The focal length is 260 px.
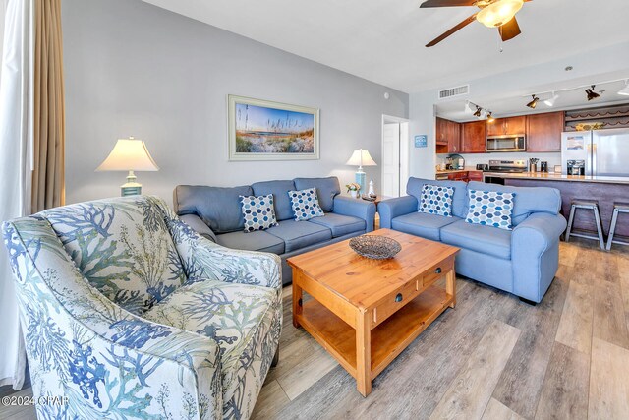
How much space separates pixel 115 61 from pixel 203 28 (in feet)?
3.10

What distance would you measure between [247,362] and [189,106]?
100 inches

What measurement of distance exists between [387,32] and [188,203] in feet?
9.05

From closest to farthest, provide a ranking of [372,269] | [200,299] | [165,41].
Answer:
[200,299], [372,269], [165,41]

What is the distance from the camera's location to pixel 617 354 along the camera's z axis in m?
1.55

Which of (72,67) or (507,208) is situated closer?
(72,67)

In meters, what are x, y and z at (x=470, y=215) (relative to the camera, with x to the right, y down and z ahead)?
(1.65, 0.06, 2.77)

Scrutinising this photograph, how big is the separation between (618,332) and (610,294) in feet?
2.20

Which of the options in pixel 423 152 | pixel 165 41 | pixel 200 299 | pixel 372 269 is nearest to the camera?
pixel 200 299

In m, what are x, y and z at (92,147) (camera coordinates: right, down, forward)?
(-1.86, -0.53, 2.20)

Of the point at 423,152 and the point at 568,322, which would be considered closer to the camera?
the point at 568,322

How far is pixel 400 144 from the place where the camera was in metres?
5.45

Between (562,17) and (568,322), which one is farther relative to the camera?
(562,17)

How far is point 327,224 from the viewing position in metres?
2.85

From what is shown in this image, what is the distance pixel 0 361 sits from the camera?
4.33 ft

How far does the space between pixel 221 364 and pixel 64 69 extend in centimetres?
259

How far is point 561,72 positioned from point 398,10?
2787 millimetres

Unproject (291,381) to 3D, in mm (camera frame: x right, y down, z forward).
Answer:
(-124, 917, 1400)

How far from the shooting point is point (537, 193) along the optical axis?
2.48 metres

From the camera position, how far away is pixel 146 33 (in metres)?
2.39

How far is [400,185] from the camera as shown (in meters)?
5.49

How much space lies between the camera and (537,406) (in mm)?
1234

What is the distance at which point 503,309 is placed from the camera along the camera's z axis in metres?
2.04
